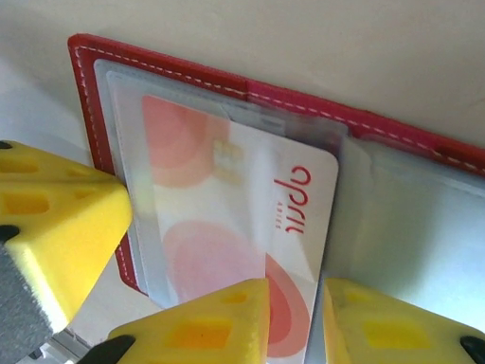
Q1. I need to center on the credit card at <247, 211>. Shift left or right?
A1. Left.

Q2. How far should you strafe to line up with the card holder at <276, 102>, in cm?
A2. Left: 0.5 centimeters.

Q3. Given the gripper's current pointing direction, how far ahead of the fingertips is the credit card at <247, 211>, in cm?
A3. 1.4 centimeters.

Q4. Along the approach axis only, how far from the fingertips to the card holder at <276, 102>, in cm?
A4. 1.2 centimeters.

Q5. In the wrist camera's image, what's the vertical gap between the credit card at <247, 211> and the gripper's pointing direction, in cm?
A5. Up: 1.6 centimeters.

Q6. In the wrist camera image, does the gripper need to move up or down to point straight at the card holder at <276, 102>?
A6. Up.

